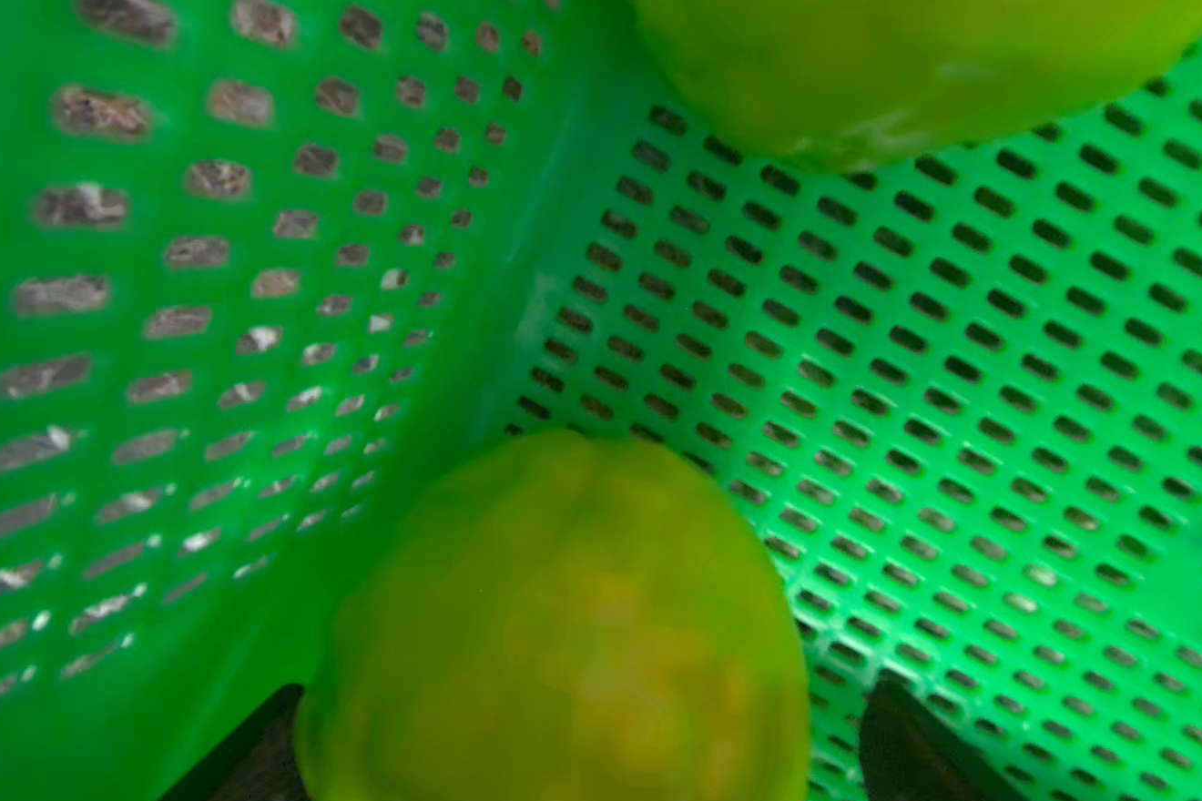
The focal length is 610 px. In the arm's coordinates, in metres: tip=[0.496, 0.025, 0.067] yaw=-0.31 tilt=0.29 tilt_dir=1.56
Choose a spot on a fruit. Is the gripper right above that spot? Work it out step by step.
Fruit: at (555, 739)
Spot straight below the gripper: (585, 715)
Gap right in the picture ≈ -0.002 m
Gap up in the picture ≈ 0.013 m, after correcting for the viewing angle (in raw pixels, the point is below the landing spot)
Picture right, in the arm's axes = (cos(yaw), sin(yaw)) = (cos(-0.31), sin(-0.31)) = (0.952, -0.305)
Picture up, in the arm's axes = (-sin(yaw), cos(yaw)) = (0.305, 0.952)
Move = gap right · picture right + gap up · picture up = -0.002 · (0.952, -0.305) + 0.013 · (0.305, 0.952) = (0.002, 0.013) m
Goal = tip + move = (0.496, 0.025) + (0.002, 0.013) = (0.498, 0.038) m
Length of the move = √(0.002² + 0.013²) = 0.013 m
Lined up (within 0.02 m)? 0.013 < 0.02, so yes
